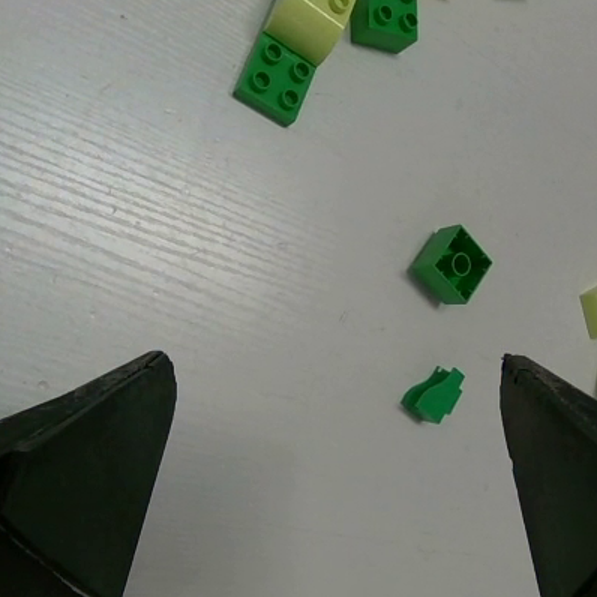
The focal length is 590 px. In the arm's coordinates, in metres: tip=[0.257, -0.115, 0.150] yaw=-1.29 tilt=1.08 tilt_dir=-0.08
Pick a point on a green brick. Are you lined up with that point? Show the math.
Green brick: at (275, 78)
Spot straight below the gripper: (174, 358)
Error right in the picture ≈ 0.040 m
Error up in the picture ≈ 0.135 m
Picture right, in the arm's axes = (cos(yaw), sin(yaw)) = (cos(-1.29), sin(-1.29)) = (0.277, -0.961)
Picture up, in the arm's axes = (-sin(yaw), cos(yaw)) = (0.961, 0.277)
Move = error right × picture right + error up × picture up = 0.040 × (0.277, -0.961) + 0.135 × (0.961, 0.277) = (0.141, -0.001) m
Target = tip + move = (0.257, -0.115) + (0.141, -0.001) = (0.398, -0.116) m
Length of the move = √(0.141² + (-0.001)²) = 0.141 m
Lined up (within 0.02 m)? 0.141 ≥ 0.02, so no
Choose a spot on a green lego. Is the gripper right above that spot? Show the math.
Green lego: at (452, 264)
Spot straight below the gripper: (174, 358)
Error right in the picture ≈ 0.141 m
Error up in the picture ≈ 0.051 m
Picture right, in the arm's axes = (cos(yaw), sin(yaw)) = (cos(-1.29), sin(-1.29)) = (0.277, -0.961)
Picture up, in the arm's axes = (-sin(yaw), cos(yaw)) = (0.961, 0.277)
Move = error right × picture right + error up × picture up = 0.141 × (0.277, -0.961) + 0.051 × (0.961, 0.277) = (0.088, -0.121) m
Target = tip + move = (0.257, -0.115) + (0.088, -0.121) = (0.345, -0.236) m
Length of the move = √(0.088² + (-0.121)²) = 0.150 m
Lined up (within 0.02 m)? 0.150 ≥ 0.02, so no
